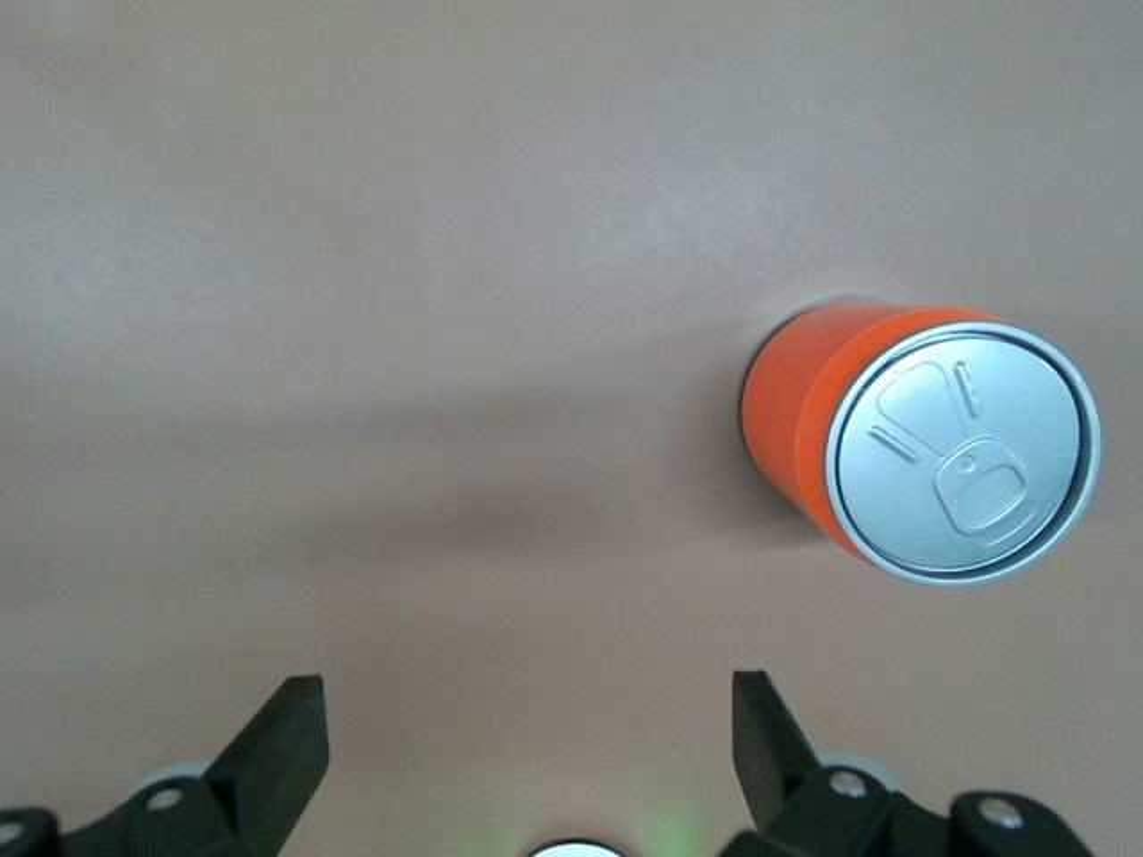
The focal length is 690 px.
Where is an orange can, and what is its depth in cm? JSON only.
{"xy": [931, 432], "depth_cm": 41.3}
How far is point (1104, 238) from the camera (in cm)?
57.3
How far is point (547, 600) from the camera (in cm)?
66.1
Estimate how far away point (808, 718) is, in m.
0.677
